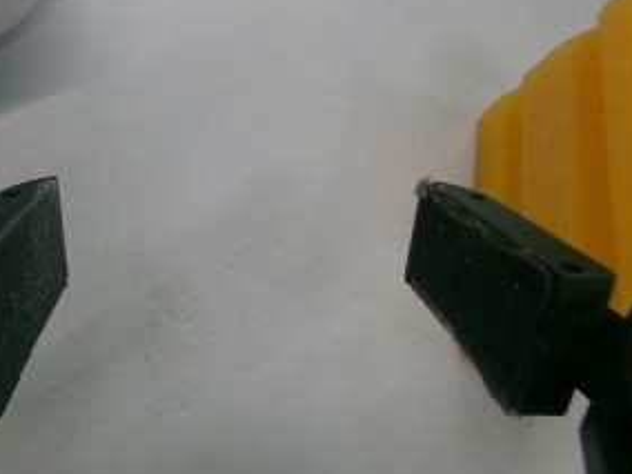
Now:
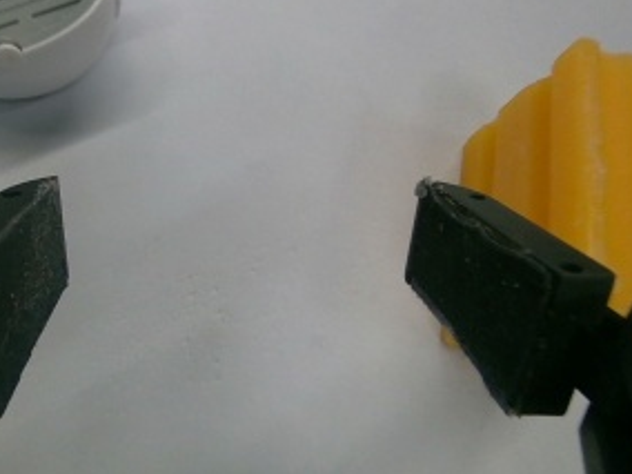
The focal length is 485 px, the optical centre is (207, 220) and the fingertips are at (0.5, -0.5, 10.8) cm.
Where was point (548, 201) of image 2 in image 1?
[607, 178]
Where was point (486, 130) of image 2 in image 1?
[508, 99]
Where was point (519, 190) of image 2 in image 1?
[561, 168]
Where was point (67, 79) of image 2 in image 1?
out of view
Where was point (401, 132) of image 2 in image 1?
[406, 103]
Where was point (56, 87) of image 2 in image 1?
out of view
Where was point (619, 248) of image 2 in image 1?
out of view
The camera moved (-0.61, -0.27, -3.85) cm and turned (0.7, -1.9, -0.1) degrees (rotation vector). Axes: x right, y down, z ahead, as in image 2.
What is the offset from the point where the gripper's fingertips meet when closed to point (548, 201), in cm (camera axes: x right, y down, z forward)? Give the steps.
In image 1: (607, 178)
Lens distortion: small
Without the rotation = (607, 178) rotated by (-0.7, 1.9, 0.1) degrees = (634, 184)
Shift in x = 634 - 548 = 86 px
Pixels from centre = 634 - 207 = 427 px
Depth = (focal length * move right - pixels from centre * move ahead) / shift = (485 * (-0.61) - 427 * (-3.85)) / 86 = (-295.85 - (-1643.95)) / 86 = 1348.1 / 86 = 15.7 cm
Right of the camera = (x - centre x) * depth / focal length = (548 - 207) * 15.7 / 485 = 11.0 cm
Down from the camera = (y - centre y) * depth / focal length = (201 - 220) * 15.7 / 485 = -0.6 cm
From the fingertips = (right, down, depth) - fingertips = (11.0, -0.6, 15.7) - (0.5, -0.5, 10.8) = (10.5, -0.1, 4.9) cm
Between the fingers? no
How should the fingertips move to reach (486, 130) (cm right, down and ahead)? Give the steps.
In image 1: (508, 99)
Lens distortion: small
Without the rotation = (508, 99) rotated by (-0.7, 1.9, 0.1) degrees = (530, 103)
Shift in x = 530 - 486 = 44 px
Pixels from centre = 530 - 207 = 323 px
Depth = (focal length * move right - pixels from centre * move ahead) / shift = (485 * (-0.61) - 323 * (-3.85)) / 44 = (-295.85 - (-1243.55)) / 44 = 947.7 / 44 = 21.5 cm
Right of the camera ~ 12.5 cm
Down from the camera ~ -4.1 cm
From the fingertips = (right, down, depth) - fingertips = (12.5, -4.1, 21.5) - (0.5, -0.5, 10.8) = (12.0, -3.6, 10.7) cm
Between the fingers? no
